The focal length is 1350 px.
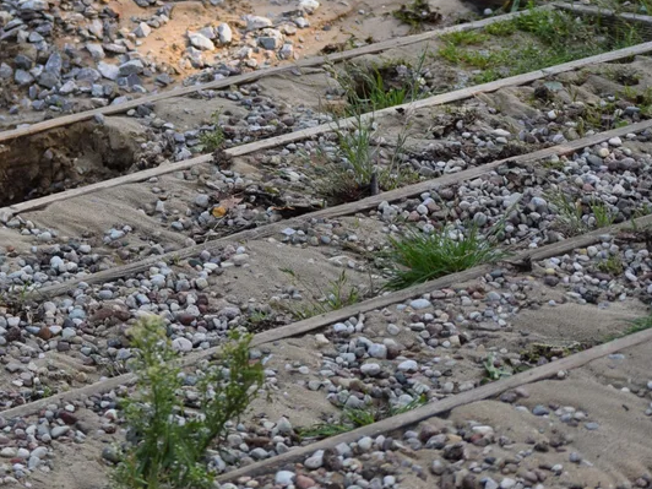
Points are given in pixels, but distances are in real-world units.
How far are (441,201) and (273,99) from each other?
46.0 inches

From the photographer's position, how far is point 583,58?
5815 millimetres

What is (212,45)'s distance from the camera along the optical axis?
6.30 meters

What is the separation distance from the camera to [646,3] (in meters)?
6.29

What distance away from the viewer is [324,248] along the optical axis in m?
4.45

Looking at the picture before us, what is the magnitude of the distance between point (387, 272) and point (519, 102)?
1.39 m

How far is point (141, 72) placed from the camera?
6.07 m

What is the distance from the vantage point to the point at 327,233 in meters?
4.52

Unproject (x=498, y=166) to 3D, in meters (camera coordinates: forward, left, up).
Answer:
(4.84, -0.61, 0.28)

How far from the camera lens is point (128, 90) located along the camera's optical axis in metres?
5.98

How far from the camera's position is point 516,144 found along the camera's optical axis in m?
5.10

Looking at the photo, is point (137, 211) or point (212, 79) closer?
point (137, 211)

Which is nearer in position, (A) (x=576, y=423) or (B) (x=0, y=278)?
(A) (x=576, y=423)

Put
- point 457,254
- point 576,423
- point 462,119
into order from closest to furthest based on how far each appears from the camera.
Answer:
point 576,423
point 457,254
point 462,119

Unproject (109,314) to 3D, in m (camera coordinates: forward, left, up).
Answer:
(4.13, 0.66, -0.22)

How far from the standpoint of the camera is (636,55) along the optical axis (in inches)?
227

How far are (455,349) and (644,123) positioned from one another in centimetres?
168

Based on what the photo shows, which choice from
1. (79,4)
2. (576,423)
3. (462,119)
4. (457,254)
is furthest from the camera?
(79,4)

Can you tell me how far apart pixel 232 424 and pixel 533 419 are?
2.48 feet

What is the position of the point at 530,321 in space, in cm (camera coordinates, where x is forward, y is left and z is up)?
(396, -58, -22)

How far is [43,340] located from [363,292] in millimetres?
989

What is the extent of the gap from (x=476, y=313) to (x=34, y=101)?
2.76 meters

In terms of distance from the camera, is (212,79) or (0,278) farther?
(212,79)
